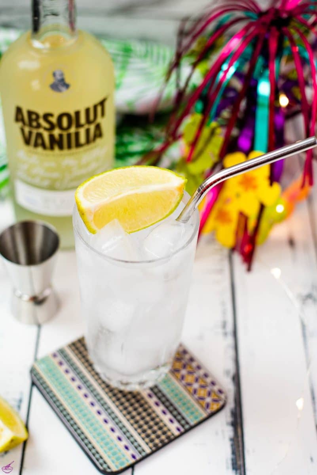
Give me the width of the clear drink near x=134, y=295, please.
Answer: 2.4 inches
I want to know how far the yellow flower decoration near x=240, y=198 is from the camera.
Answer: 26.7 inches
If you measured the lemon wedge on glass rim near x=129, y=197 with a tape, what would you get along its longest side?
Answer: 2.4 inches
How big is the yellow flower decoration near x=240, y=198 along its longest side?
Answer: 2.8 inches
